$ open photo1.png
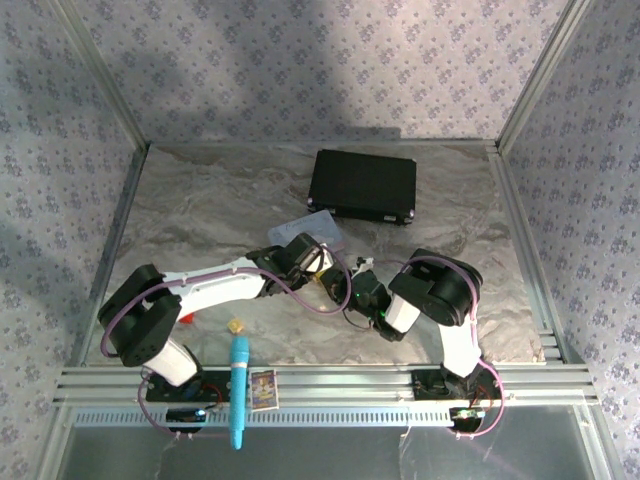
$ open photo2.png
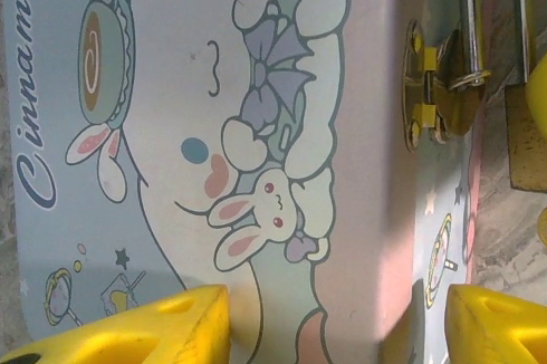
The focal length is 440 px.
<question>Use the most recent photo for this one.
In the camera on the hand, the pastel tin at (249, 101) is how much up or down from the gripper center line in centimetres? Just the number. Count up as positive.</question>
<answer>4.5</answer>
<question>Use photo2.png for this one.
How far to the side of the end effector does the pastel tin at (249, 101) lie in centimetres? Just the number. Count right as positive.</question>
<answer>-1.6</answer>
